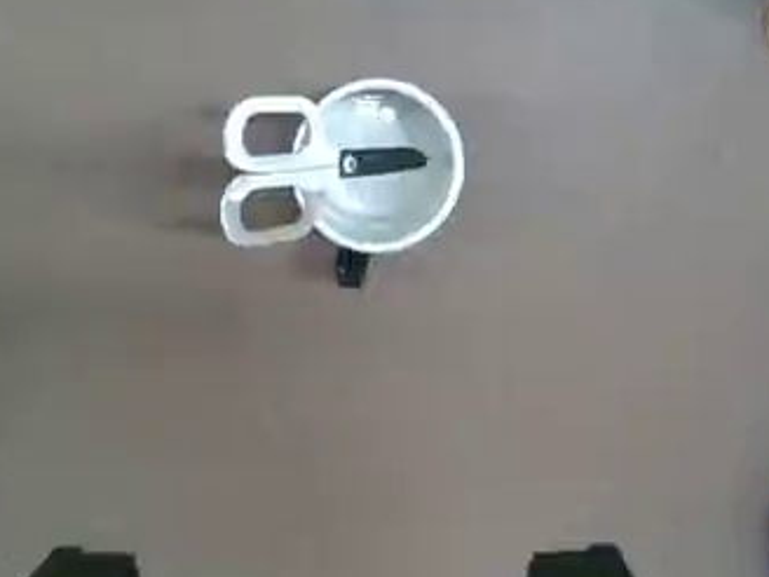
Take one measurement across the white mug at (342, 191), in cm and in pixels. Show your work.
Actual size: about 9.2 cm
Edge pixels: (342, 87), (342, 249)
Apparent size = 249 - 87 = 162 px
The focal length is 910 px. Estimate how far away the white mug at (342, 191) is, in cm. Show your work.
Depth = focal length * actual size / apparent size = 910 * 9.2 / 162 = 51.7 cm
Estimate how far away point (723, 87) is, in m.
0.594
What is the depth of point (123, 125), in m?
0.571
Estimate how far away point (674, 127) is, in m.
0.598
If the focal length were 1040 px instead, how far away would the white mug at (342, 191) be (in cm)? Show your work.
Depth = focal length * actual size / apparent size = 1040 * 9.2 / 162 = 59.1 cm
